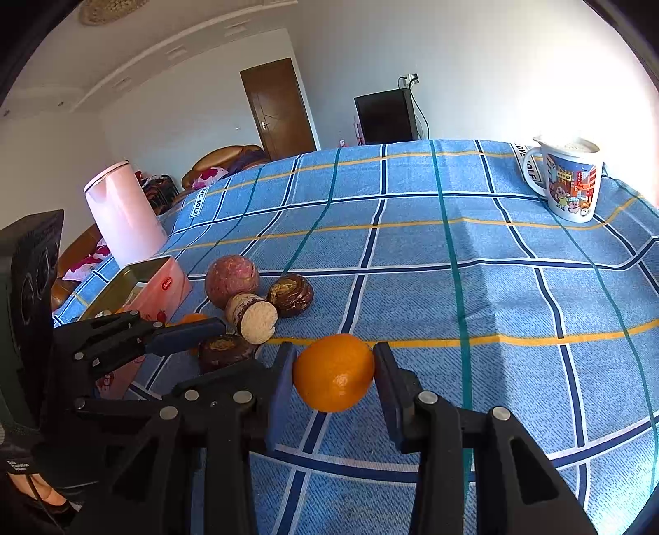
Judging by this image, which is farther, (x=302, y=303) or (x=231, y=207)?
(x=231, y=207)

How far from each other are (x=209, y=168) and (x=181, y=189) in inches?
35.79

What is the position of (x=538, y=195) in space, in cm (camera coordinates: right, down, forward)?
(28.9, -12.3, 25.1)

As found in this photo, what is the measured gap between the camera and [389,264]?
218mm

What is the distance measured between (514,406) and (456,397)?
0.035 metres

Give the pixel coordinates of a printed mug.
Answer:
[570,183]

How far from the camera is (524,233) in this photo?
206mm

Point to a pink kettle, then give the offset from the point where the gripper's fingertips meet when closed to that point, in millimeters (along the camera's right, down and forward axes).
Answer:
(122,212), offset (-412, -176, 222)

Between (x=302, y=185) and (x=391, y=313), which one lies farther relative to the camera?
(x=302, y=185)

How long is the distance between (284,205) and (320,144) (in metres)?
4.316

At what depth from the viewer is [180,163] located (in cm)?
331.7

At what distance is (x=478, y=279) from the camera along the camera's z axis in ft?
0.556

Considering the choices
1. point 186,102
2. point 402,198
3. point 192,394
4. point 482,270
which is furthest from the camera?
point 186,102

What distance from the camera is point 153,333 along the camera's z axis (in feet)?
0.418

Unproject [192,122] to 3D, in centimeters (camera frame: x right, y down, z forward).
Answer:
(-228.4, -261.1, 302.2)

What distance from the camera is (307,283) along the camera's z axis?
197mm

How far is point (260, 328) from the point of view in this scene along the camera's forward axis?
17.5 cm

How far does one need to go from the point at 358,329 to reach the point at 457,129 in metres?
1.470

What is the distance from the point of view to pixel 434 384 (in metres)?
0.124
